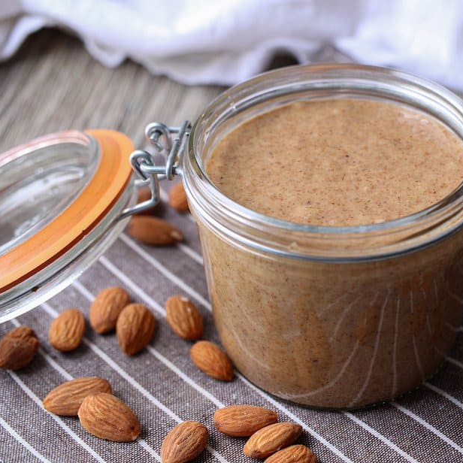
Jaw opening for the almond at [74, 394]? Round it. Approximately 1 centimeter.
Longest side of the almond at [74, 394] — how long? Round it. I'd put the almond at [74, 394] at 2 centimeters.
